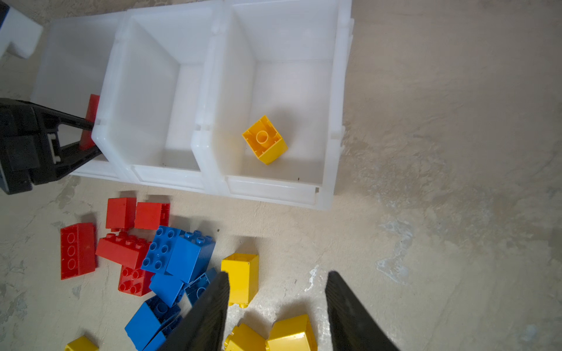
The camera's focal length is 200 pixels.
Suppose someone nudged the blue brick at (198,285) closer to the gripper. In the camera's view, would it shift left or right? right
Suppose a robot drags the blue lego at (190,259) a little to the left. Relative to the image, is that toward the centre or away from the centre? away from the centre
